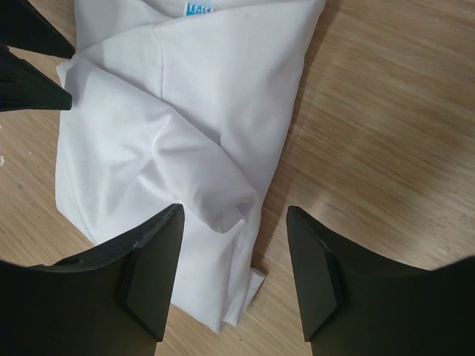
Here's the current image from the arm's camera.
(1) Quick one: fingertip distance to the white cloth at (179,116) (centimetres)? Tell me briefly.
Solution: Close to 8.4 cm.
